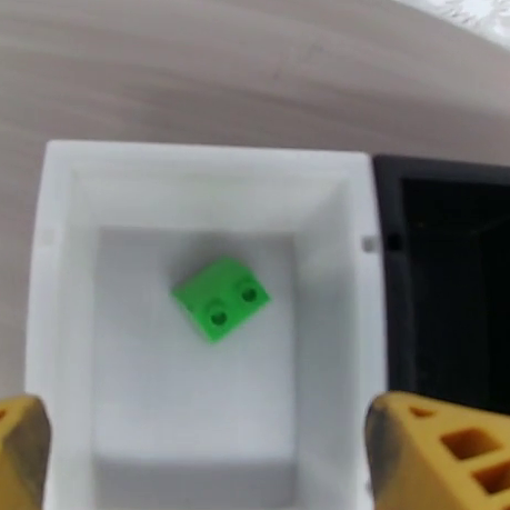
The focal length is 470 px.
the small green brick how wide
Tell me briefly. Around 1.3 inches across.
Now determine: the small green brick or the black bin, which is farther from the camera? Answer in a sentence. I'd go with the black bin.
